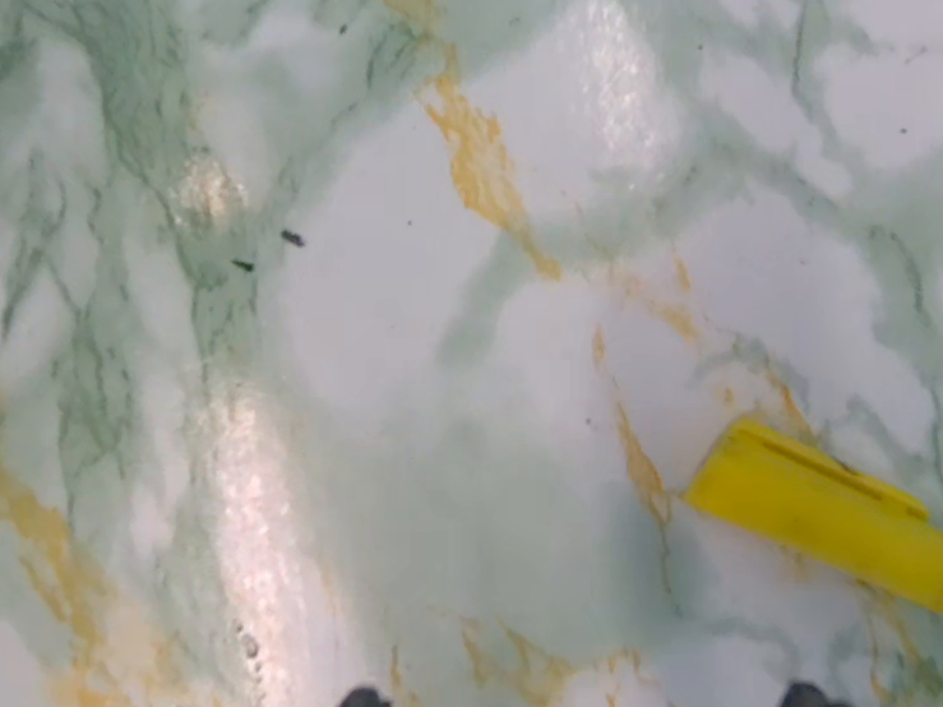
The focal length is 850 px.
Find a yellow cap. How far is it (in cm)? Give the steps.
Pixel: (831, 517)
Opposite edges: (817, 559), (858, 473)
Apparent size = √((858 − 817)² + (559 − 473)²) = 95 px
True size ≈ 1.4 cm
Depth = focal length × true size / apparent size = 850 × 1.4 / 95 = 12.5 cm
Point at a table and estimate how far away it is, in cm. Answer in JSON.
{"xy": [81, 35], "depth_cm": 15.6}
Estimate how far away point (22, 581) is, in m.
0.149
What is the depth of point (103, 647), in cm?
14.7
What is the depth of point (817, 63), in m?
0.142
